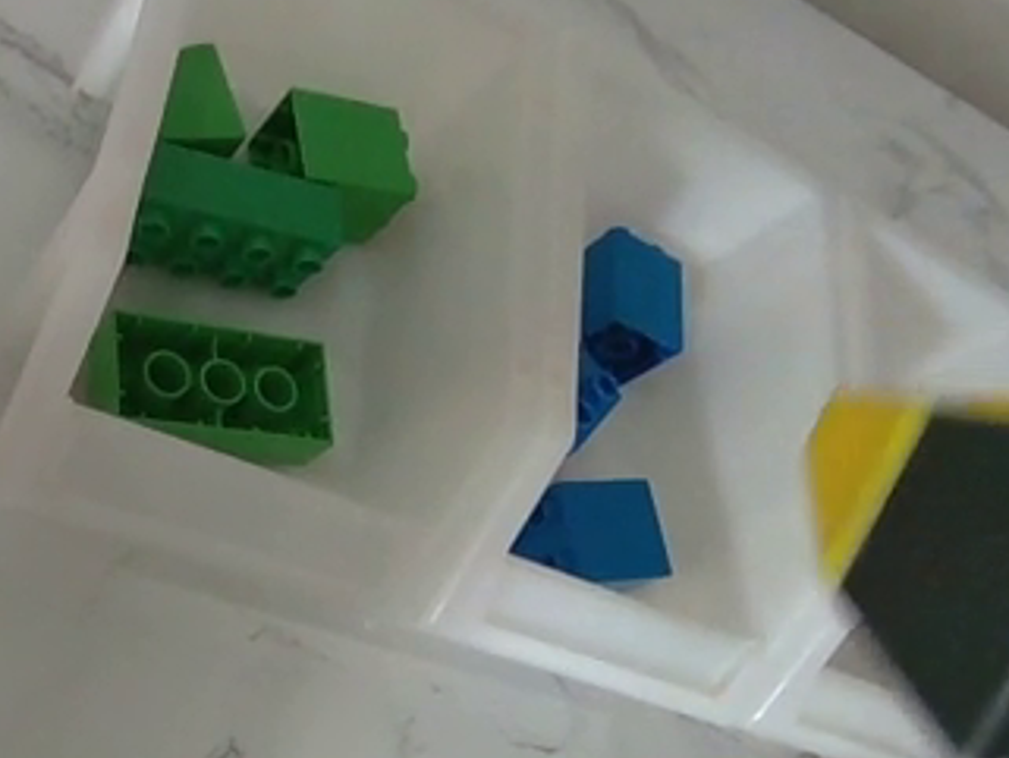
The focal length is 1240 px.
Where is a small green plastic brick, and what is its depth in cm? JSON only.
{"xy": [334, 139], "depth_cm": 36.8}
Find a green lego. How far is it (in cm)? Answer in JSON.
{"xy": [215, 218], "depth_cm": 33.7}
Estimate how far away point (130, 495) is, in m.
0.29
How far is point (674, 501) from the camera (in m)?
0.42
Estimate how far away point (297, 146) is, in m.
0.37
